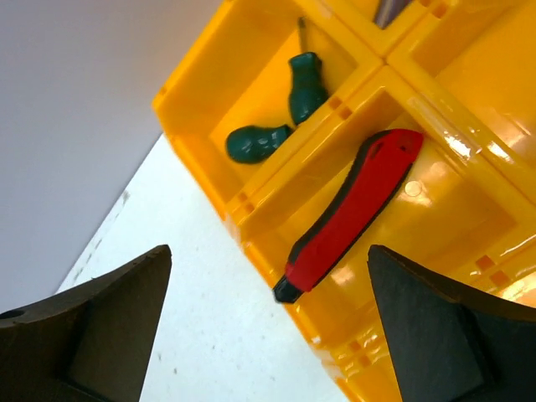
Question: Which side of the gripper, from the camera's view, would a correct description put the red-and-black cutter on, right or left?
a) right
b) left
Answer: a)

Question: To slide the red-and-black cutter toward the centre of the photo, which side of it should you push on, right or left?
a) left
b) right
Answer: b)

